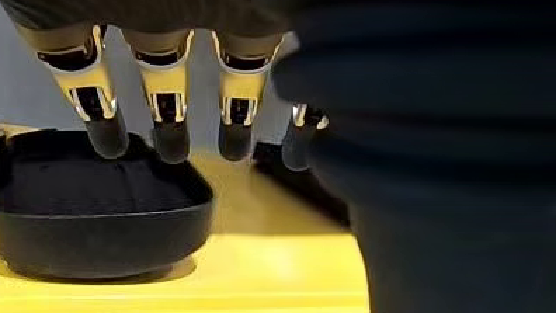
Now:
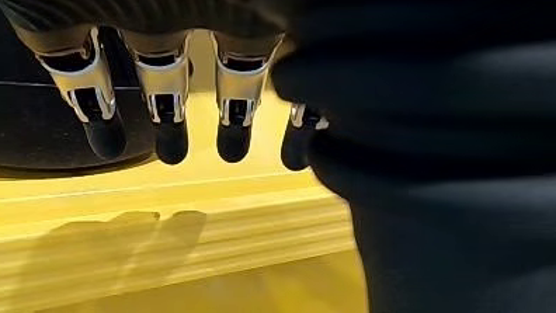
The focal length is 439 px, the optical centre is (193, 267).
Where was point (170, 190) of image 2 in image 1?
[191, 300]
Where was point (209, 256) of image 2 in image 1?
out of view
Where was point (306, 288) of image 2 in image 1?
out of view
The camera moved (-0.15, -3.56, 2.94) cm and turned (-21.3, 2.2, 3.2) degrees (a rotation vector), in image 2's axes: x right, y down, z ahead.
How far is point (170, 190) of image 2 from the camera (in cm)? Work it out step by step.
In image 1: (191, 300)
Lens distortion: small
With the camera's turn undone = (191, 300) rotated by (21.3, -2.2, -3.2) degrees = (171, 133)
Disparity in y = 133 − 190 = -57 px
Pixels from centre = 133 − 267 = -134 px
Depth = (focal length × move down − pixels from centre × move ahead) / disparity = (439 × (-3.56) − (-134) × 2.94) / (-57) = (-1562.84 − (-393.96)) / (-57) = -1168.88 / (-57) = 20.5 cm
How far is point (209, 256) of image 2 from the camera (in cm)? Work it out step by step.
In image 1: out of view, so can't triangulate
Depth ≈ 22.7 cm
